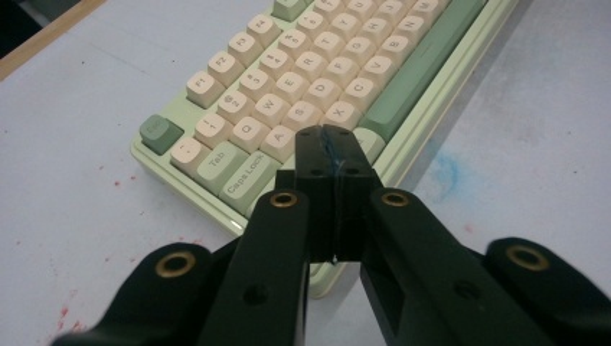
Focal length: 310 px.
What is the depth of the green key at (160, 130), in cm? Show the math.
Actual span ≈ 1.9 cm
Opposite edges: (148, 147), (168, 121)
Span in pixels = √((168 - 148)² + (147 - 121)²) = 33 px
Distance from the camera = focal length × actual span / span in pixels = 310 × 1.9 / 33 = 17.8 cm
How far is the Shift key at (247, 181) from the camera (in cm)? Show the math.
Actual span ≈ 3.1 cm
Opposite edges: (230, 205), (267, 156)
Span in pixels = √((267 - 230)² + (205 - 156)²) = 61 px
Distance from the camera = focal length × actual span / span in pixels = 310 × 3.1 / 61 = 15.8 cm
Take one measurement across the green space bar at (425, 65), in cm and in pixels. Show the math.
Actual span ≈ 1.7 cm
Opposite edges: (411, 55), (435, 73)
Span in pixels = √((435 - 411)² + (73 - 55)²) = 30 px
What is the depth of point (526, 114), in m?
0.173
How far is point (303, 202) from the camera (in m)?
0.078
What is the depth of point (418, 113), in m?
0.163
